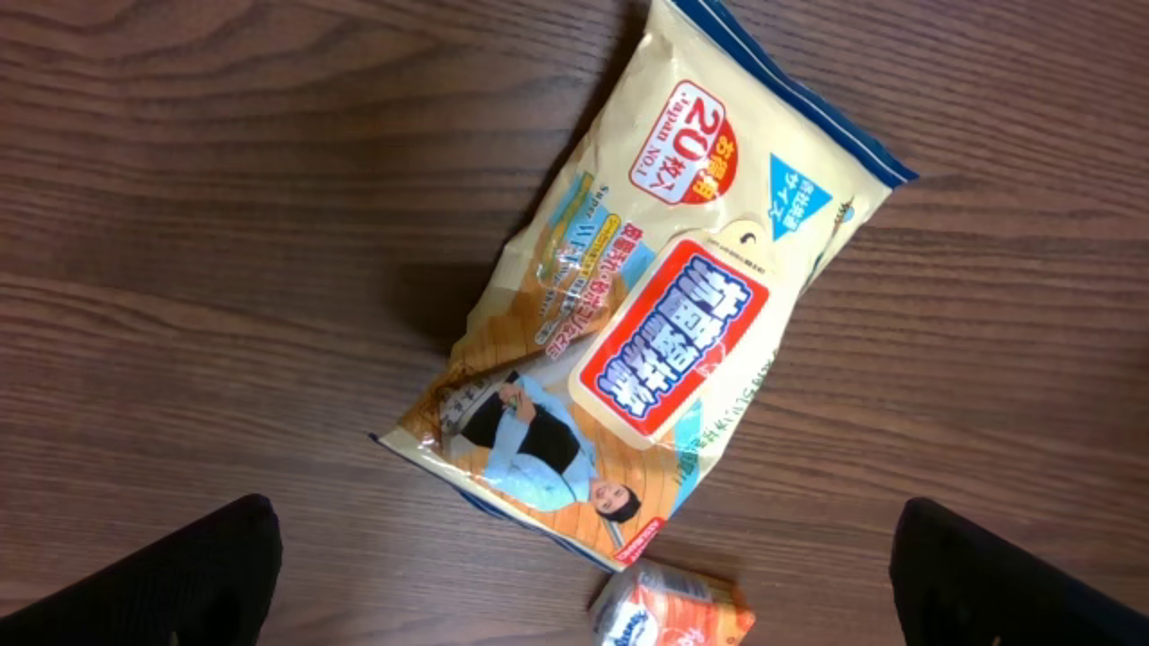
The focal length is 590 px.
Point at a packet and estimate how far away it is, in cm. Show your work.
Position in the image: (724, 180)
Edge pixels: (504, 517), (789, 80)
Apparent size = √((789 - 504)² + (517 - 80)²) = 522 px
Real size ≈ 19.9 cm
Depth = focal length × real size / apparent size = 590 × 19.9 / 522 = 22.5 cm
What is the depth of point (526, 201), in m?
0.242
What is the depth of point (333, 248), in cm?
24.2
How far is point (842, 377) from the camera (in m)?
0.288
